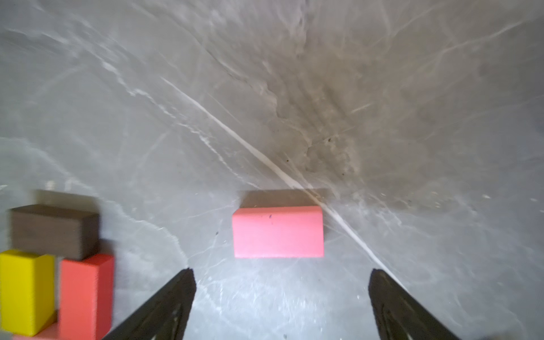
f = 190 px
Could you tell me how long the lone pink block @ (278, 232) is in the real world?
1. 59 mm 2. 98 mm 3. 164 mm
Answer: 1
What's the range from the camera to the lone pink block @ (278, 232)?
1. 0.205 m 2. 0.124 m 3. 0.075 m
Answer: 2
